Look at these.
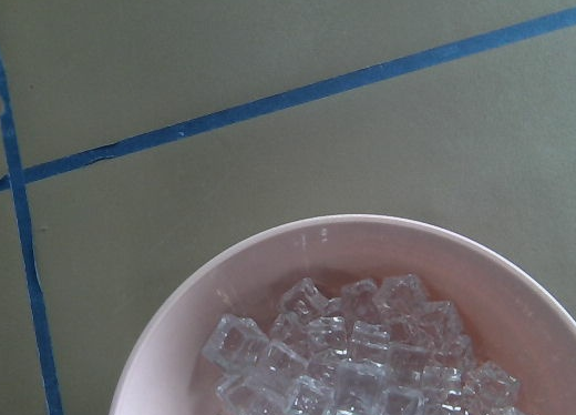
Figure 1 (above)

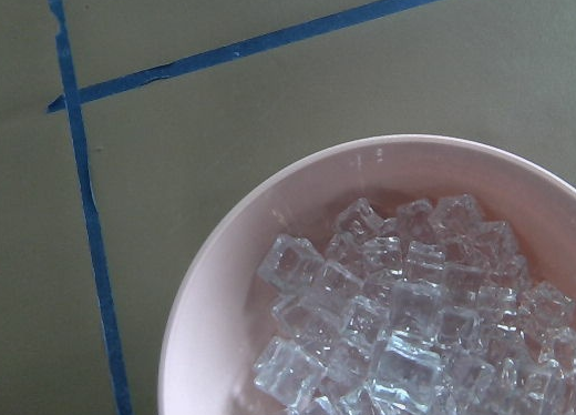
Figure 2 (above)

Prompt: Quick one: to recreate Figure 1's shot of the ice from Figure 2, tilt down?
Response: No

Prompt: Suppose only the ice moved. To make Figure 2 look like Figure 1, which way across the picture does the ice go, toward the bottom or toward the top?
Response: Toward the bottom

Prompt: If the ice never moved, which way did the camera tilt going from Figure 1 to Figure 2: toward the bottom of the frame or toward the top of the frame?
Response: Toward the bottom of the frame

